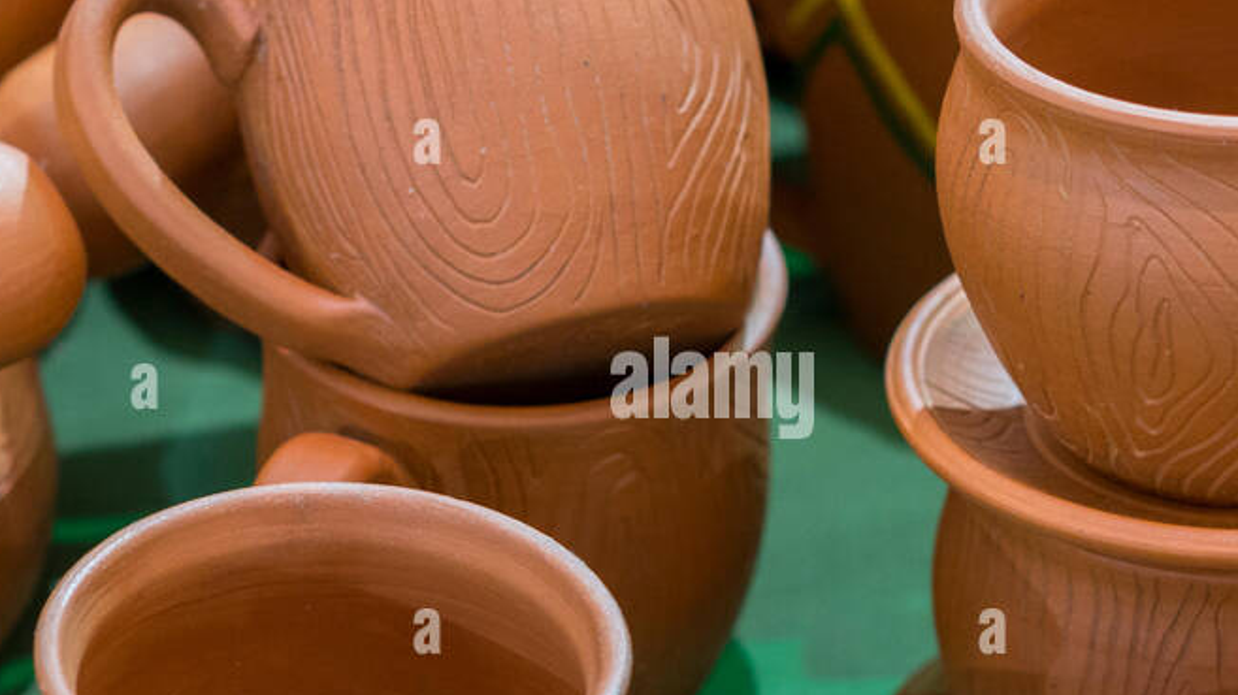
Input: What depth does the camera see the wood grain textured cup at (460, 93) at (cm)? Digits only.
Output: 95
